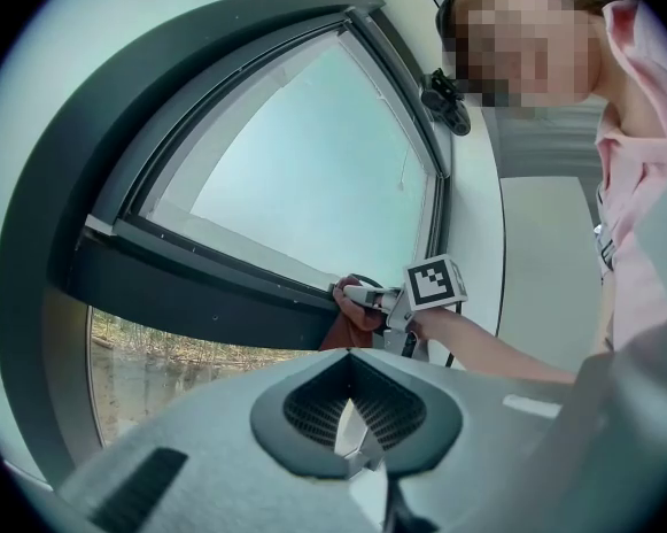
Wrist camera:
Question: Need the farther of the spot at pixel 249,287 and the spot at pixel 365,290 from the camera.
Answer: the spot at pixel 365,290

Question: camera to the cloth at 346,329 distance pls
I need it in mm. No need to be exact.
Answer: 272 millimeters

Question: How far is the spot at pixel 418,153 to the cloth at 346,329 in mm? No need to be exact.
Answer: 840 millimeters

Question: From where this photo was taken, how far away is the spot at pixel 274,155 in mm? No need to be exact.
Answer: 279 millimeters

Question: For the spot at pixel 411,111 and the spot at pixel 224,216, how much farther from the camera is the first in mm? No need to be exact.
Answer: 251 millimeters

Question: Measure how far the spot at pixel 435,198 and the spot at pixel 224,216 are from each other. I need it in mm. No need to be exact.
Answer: 860 millimeters

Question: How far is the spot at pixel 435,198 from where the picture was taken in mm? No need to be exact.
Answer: 729 millimeters

